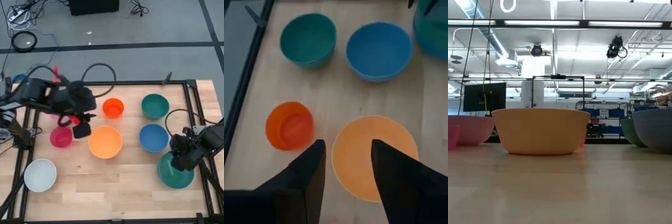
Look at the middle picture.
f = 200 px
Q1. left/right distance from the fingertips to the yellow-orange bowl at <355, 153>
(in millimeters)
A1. 40 to the right

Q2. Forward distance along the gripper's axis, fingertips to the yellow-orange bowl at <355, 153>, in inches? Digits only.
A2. 12.2

